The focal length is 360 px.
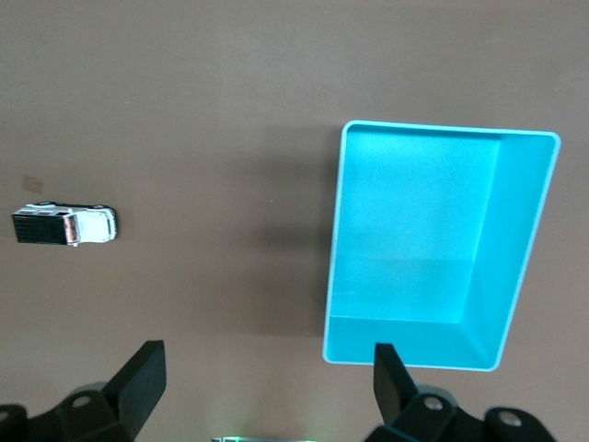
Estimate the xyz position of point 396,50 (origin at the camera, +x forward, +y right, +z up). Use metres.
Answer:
(0.455, 0.128, 0.222)

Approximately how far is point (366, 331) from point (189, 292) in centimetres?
28.6

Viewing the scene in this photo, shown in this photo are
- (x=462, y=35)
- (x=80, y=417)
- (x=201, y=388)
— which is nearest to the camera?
(x=80, y=417)

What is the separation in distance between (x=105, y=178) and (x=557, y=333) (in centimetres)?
75.0

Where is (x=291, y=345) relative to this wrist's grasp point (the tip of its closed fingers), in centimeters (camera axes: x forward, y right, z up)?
(43.1, 0.2, -14.7)

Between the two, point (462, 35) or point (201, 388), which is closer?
point (462, 35)

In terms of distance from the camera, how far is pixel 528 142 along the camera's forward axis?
1.408 feet

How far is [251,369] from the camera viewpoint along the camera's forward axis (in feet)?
2.01

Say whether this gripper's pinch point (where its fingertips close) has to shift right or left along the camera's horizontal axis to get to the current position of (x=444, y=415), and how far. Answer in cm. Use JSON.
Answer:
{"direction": "right", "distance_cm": 5.2}

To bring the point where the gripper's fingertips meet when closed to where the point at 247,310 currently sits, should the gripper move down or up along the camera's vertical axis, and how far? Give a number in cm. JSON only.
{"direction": "down", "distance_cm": 8.3}

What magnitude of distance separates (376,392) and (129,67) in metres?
0.49

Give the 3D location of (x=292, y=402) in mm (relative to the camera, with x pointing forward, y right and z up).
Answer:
(632, -8, -322)

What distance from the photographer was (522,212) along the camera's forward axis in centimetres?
43.9

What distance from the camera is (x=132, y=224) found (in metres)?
0.54

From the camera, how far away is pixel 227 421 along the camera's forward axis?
64.8 cm

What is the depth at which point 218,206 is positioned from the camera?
52.4 cm

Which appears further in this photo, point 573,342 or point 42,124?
point 573,342

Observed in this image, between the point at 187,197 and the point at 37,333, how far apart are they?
1.207ft

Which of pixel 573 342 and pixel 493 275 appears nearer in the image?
pixel 493 275

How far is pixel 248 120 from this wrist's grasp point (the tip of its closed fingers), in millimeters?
382

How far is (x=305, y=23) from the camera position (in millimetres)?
448

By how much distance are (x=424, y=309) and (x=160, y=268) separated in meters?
0.42

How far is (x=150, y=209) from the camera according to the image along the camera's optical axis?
20.76 inches

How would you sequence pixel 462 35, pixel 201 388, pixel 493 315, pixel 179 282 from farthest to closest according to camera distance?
pixel 201 388, pixel 179 282, pixel 493 315, pixel 462 35

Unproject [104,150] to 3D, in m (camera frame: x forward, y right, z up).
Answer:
(0.502, -0.273, 0.102)

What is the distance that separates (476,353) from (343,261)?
9.04 inches

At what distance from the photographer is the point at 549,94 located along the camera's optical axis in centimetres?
46.7
